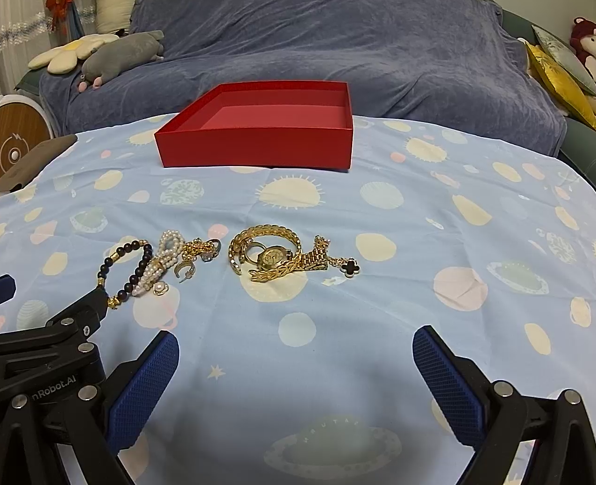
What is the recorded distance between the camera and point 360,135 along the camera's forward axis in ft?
1.292

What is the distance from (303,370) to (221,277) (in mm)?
95

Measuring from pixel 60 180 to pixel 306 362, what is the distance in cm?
44.4

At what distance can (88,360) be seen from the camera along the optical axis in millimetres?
79

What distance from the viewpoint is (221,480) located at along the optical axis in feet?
0.363

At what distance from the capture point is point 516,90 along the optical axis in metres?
0.786

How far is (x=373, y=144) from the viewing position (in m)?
0.372

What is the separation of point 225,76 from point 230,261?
0.830 m

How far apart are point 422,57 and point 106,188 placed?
1191mm

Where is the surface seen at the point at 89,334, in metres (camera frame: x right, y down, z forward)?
(-0.104, 0.046, 0.110)

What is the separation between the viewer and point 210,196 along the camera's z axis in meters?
0.288

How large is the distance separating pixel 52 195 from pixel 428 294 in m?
0.491

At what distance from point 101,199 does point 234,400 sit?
289 millimetres

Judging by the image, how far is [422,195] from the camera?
0.952 ft

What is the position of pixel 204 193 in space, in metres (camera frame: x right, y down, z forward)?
(-0.100, -0.053, 0.293)

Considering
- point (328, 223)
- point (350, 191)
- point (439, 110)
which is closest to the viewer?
point (328, 223)

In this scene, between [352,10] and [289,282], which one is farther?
[352,10]

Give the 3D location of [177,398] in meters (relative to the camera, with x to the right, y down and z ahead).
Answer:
(-0.073, 0.094, 0.144)

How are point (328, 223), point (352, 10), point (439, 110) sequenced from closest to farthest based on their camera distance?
point (328, 223), point (439, 110), point (352, 10)

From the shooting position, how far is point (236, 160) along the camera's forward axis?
32.4 centimetres

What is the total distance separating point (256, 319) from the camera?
0.187m

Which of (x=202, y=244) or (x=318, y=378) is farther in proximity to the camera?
(x=202, y=244)

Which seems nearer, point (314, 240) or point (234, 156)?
point (314, 240)
